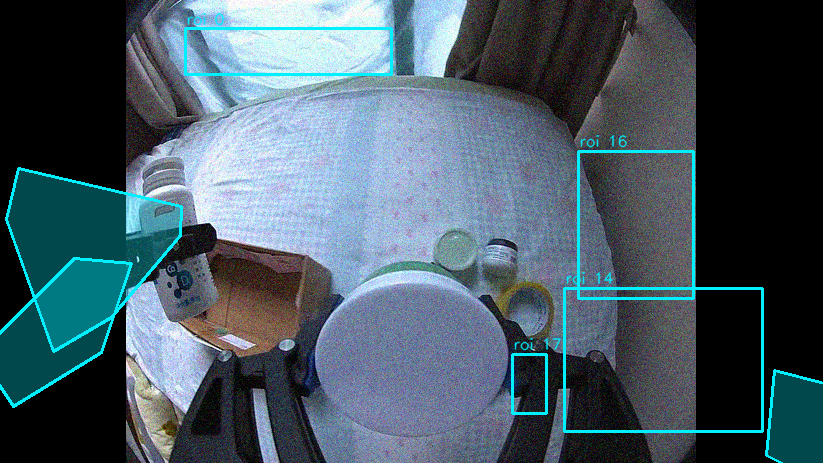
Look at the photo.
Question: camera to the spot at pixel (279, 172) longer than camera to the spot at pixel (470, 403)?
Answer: yep

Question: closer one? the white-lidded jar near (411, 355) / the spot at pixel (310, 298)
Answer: The white-lidded jar near (411, 355) is closest.

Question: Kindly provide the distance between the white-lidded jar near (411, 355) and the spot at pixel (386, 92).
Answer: I'd say 0.635 meters.

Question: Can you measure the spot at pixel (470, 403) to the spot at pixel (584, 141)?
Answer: It's about 0.872 meters.

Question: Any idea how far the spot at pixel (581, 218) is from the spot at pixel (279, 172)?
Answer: Roughly 0.683 meters in a straight line.

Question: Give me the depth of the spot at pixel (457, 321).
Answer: Depth: 0.070 meters.

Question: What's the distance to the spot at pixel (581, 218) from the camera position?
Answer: I'd estimate 0.404 meters.

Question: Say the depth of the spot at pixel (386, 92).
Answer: It's roughly 0.540 meters from the lens.

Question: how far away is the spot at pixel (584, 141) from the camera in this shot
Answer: Somewhere near 0.587 meters.

